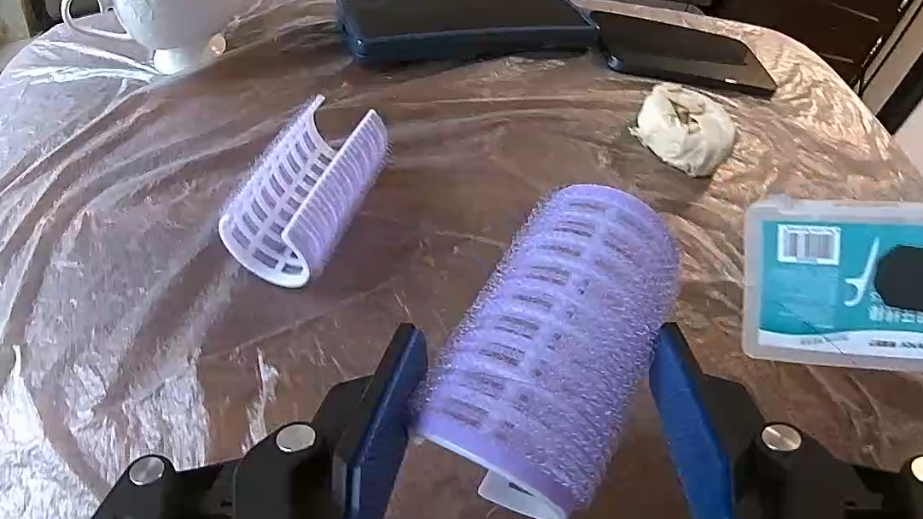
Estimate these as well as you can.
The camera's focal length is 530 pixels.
**The crumpled tissue ball should sit in the middle of the final image. Trimming is not allowed, only adding canvas: which side, left or right?**
Right.

**Judging sizes from this photo as if everything were the same distance away, would you underestimate or overestimate the size of the crumpled tissue ball relative to the purple hair roller?**
Underestimate.

**To tow the blue-cased tablet farther from the black phone, which way should the robot drag it, right or left?**
Left.

**Is the crumpled tissue ball lost if only the right half of the frame is kept?**
No.

**In the camera's view, which way would the blue-cased tablet need to slide to line up with the black phone: left or right?**
Right.

**Which of the purple hair roller or the blue-cased tablet could a straight wire from the camera reach using the shorter length?**
The purple hair roller.

